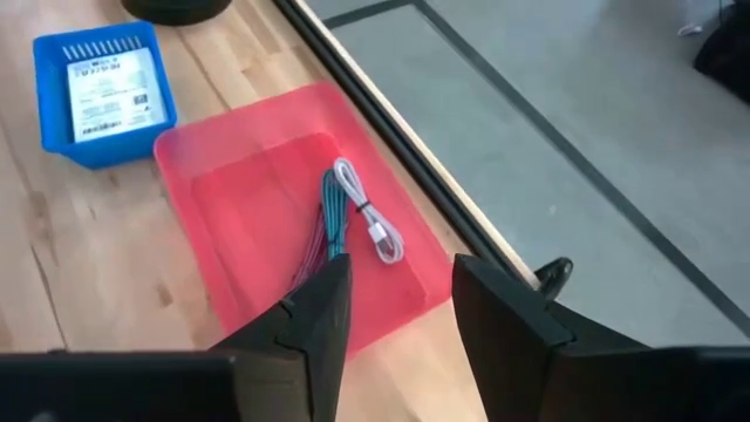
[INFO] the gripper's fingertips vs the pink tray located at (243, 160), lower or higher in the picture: lower
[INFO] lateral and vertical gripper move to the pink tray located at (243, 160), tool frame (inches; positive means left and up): (6.1, -1.6)
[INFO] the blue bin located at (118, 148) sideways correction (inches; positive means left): 10.3
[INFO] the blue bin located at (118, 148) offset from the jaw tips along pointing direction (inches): 10.8
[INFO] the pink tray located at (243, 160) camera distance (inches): 16.6
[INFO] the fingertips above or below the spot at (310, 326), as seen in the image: above
